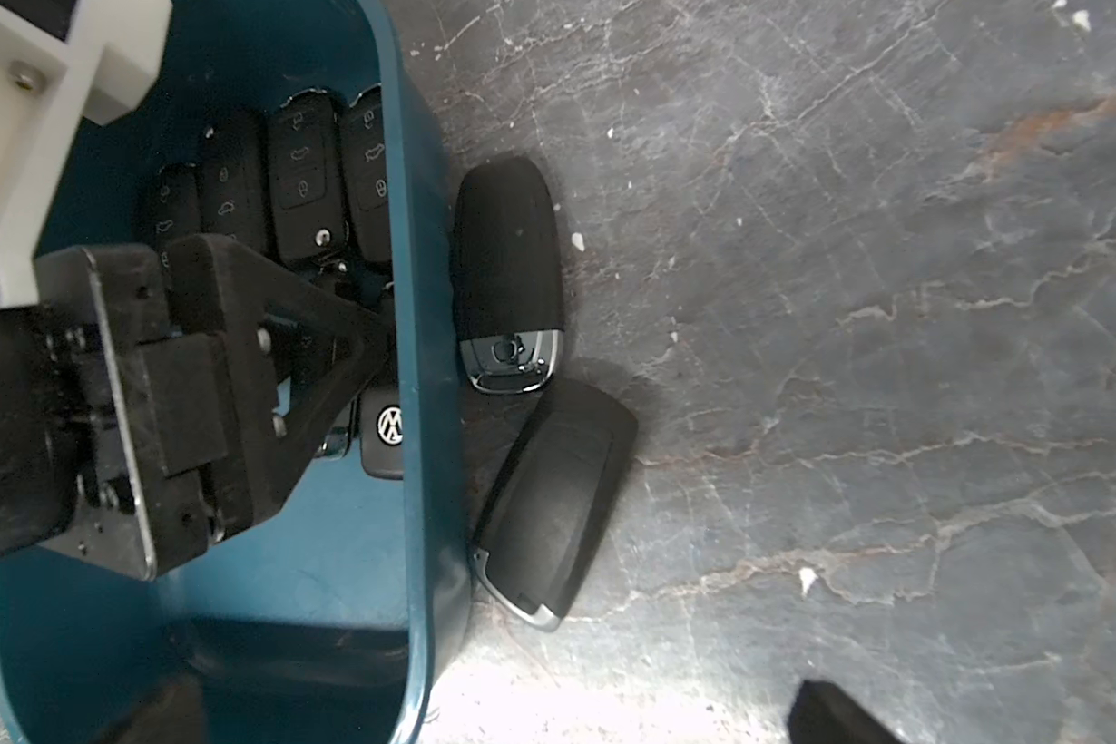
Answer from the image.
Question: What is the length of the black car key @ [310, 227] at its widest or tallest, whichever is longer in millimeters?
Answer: 65 millimetres

